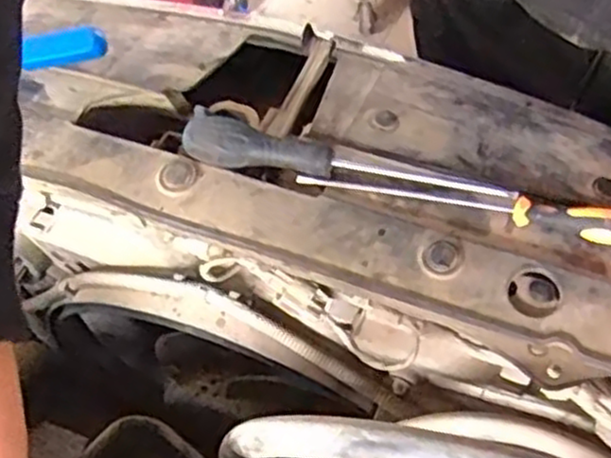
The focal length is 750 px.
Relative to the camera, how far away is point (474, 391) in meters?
0.563

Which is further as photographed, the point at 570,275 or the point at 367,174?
the point at 367,174

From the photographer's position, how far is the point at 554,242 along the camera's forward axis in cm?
47.1

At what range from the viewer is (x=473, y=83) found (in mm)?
563

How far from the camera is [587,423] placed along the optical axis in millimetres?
529

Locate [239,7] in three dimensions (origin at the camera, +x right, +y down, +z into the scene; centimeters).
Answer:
(-15.2, -51.4, 172.5)

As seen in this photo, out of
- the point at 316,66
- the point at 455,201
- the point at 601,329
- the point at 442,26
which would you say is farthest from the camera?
the point at 442,26

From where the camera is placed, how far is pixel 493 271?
462 millimetres

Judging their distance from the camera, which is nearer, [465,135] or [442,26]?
[465,135]

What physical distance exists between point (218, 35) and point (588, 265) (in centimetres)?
33.6

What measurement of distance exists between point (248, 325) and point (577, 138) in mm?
279

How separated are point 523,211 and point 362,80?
16.6 cm

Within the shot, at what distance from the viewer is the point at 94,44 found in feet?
1.828

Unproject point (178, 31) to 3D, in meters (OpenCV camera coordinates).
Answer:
(-0.104, -0.162, 0.613)

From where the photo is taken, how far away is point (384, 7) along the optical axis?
5.641ft

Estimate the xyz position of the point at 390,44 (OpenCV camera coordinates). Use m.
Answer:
(0.197, -0.430, 1.716)

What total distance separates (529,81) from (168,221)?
37.2cm

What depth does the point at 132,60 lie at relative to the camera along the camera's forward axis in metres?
0.588

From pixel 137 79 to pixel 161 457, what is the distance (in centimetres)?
51.9

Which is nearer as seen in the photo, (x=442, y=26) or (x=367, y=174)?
(x=367, y=174)

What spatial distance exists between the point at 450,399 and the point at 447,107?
0.725ft

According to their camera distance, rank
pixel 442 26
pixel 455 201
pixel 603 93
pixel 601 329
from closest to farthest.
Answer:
1. pixel 601 329
2. pixel 455 201
3. pixel 603 93
4. pixel 442 26

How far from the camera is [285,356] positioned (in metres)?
0.582
